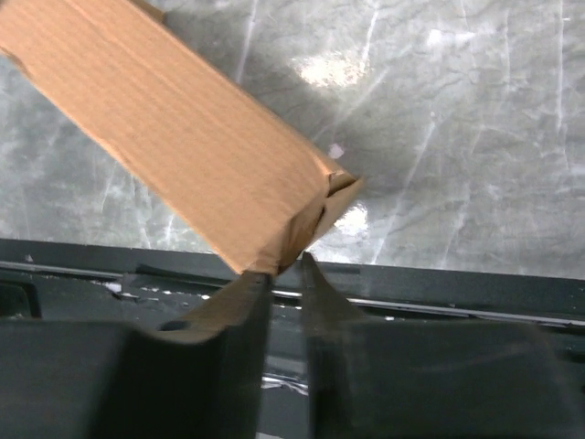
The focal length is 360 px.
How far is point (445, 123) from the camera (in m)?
0.197
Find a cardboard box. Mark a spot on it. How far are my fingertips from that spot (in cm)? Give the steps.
Where the fingertips would meet: pixel (286, 262), depth ≈ 14.9 cm
Cardboard box: pixel (240, 176), depth ≈ 15.3 cm
Ahead = object depth - fingertip depth = 15.3 - 14.9 = 0.4 cm
Right of the fingertips ≈ -1.9 cm
Down from the fingertips ≈ -3.6 cm
Straight-line distance = √(ahead² + right² + down²) = √(0.4² + (-1.9)² + (-3.6)²) = 4.1 cm
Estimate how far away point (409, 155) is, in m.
0.208
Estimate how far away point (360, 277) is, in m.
0.238
